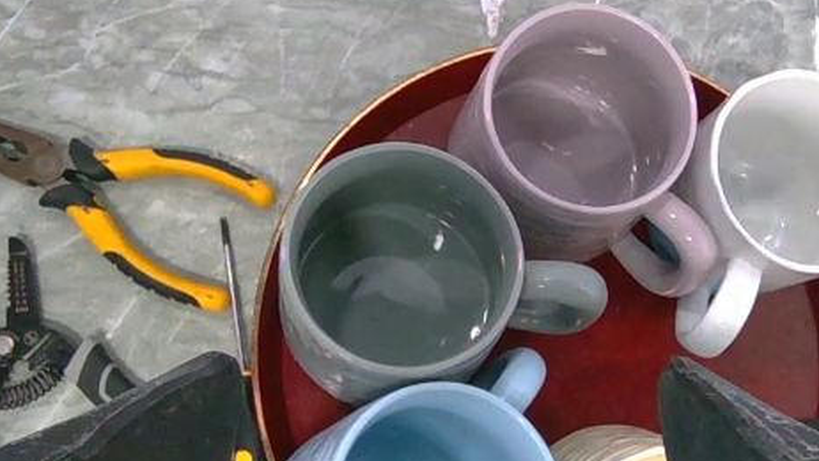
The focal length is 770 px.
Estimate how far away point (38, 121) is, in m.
0.364
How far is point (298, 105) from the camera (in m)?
0.384
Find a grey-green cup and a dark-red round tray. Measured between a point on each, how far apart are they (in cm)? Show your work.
Grey-green cup: at (408, 273), depth ≈ 36.8 cm
Dark-red round tray: at (800, 360), depth ≈ 39.6 cm
Offset in the image plane ≈ 20.6 cm
Depth offset = 39.6 − 36.8 = 2.8 cm
Distance = √(offset in the image plane² + depth offset²) = √(20.6² + 2.8²) = 20.8 cm
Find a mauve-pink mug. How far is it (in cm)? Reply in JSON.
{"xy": [575, 130], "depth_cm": 39.2}
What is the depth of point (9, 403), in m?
0.337
